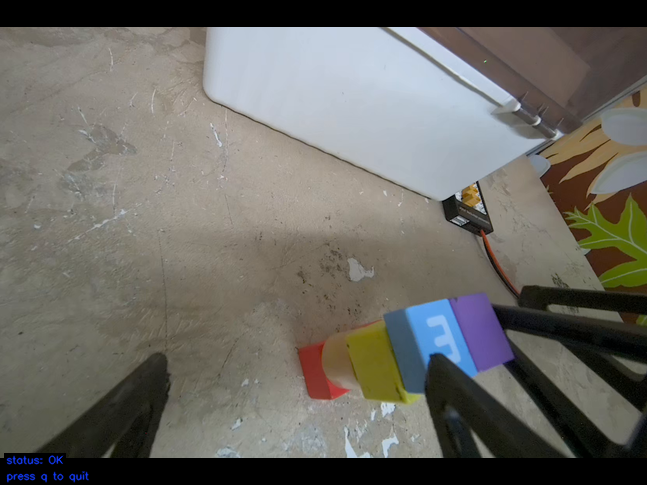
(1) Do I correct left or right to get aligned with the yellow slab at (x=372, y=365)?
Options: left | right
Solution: right
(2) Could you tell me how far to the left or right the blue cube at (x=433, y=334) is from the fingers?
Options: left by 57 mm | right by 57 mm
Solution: right by 57 mm
